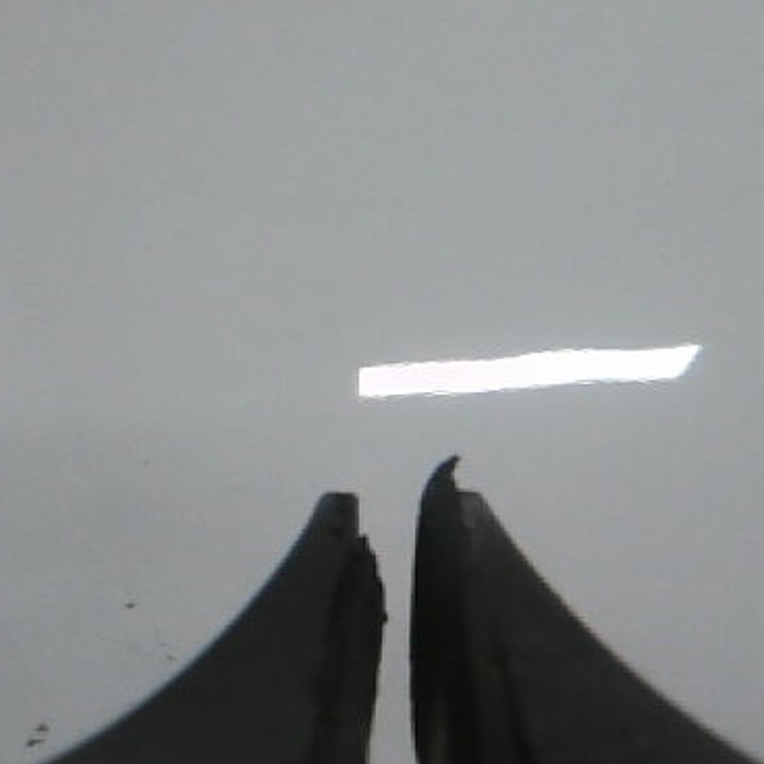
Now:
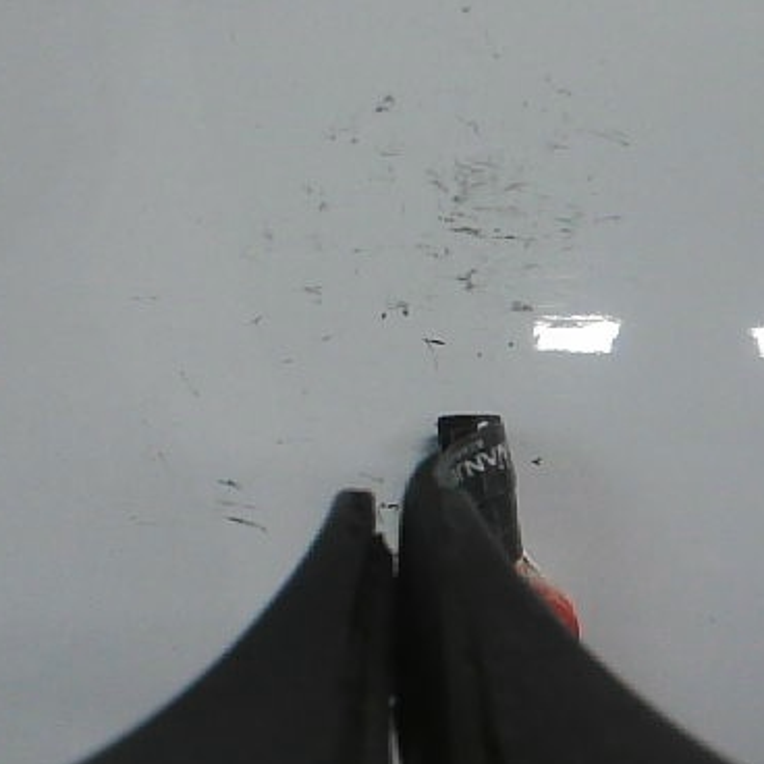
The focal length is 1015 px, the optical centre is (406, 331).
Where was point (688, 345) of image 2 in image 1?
out of view
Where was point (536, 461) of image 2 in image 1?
out of view
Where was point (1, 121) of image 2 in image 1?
out of view
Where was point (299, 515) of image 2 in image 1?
out of view
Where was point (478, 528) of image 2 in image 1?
on the gripper
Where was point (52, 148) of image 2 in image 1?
out of view
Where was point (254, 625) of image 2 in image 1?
on the gripper
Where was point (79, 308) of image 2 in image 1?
out of view
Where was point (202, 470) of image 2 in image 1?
out of view
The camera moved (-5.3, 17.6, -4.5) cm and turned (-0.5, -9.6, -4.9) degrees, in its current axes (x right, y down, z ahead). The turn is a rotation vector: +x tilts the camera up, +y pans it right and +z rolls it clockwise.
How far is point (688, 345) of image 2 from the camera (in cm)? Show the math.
Same point in image 1: out of view, so can't triangulate
Depth: about 32.8 cm
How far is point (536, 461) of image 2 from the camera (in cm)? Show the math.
Same point in image 1: out of view, so can't triangulate
Depth: about 32.7 cm
